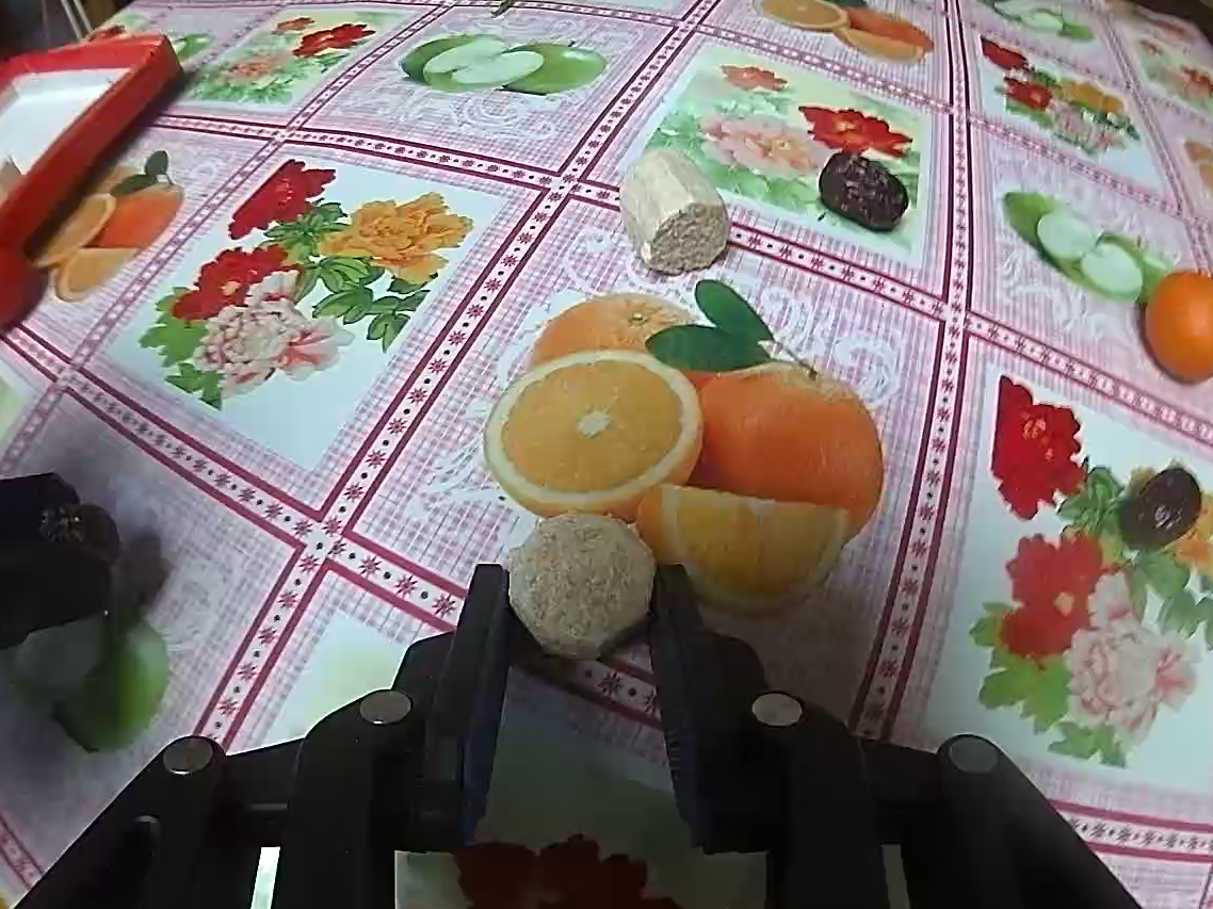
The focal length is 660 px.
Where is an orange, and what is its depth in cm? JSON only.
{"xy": [591, 429], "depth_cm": 14.9}
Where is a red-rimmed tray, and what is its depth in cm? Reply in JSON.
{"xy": [46, 112], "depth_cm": 27.0}
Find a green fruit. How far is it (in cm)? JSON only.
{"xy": [117, 699], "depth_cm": 11.7}
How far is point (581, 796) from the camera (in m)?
0.109
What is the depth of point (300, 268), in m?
0.181
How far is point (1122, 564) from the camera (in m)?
0.119
